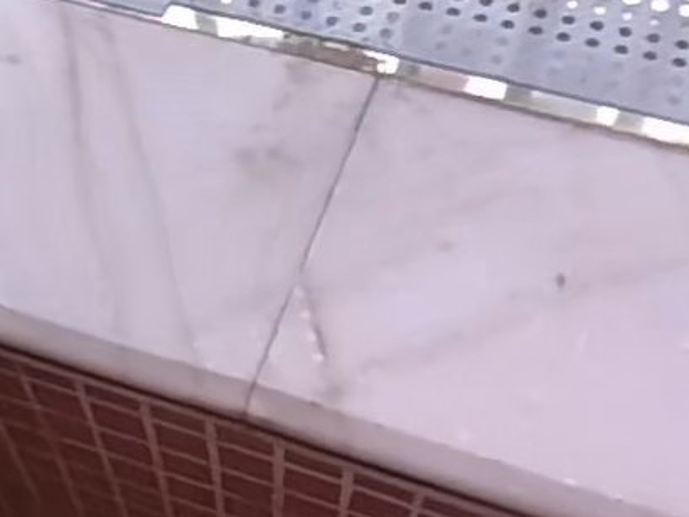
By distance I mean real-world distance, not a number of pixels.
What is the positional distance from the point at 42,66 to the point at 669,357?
1.530ft

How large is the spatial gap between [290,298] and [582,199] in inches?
7.87

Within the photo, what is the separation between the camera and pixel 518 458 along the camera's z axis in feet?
1.844

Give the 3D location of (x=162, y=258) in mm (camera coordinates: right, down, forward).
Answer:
(-115, 0, 629)

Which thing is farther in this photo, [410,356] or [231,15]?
[231,15]

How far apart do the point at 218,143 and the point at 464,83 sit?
180mm

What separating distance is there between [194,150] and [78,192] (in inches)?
3.26

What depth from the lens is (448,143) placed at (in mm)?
689

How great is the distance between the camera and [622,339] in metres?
0.614

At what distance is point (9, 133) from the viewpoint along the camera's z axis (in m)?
0.684

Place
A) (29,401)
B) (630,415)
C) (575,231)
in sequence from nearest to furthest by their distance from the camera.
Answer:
(630,415), (575,231), (29,401)

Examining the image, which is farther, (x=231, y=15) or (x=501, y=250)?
(x=231, y=15)

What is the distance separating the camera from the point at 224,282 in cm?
61.9

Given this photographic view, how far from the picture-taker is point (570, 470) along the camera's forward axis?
0.562 meters

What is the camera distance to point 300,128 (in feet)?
2.282

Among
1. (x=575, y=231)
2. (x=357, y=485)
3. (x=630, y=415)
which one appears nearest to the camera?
(x=630, y=415)

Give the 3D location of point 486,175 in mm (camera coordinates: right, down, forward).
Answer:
(91, -54, 674)

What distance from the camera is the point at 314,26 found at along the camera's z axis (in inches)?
30.01

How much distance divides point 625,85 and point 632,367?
227 mm

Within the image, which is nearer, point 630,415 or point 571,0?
point 630,415

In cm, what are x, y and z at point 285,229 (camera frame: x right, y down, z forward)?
(-3.8, -1.8, 64.3)

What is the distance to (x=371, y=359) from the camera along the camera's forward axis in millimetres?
594

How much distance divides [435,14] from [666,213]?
23.4 cm
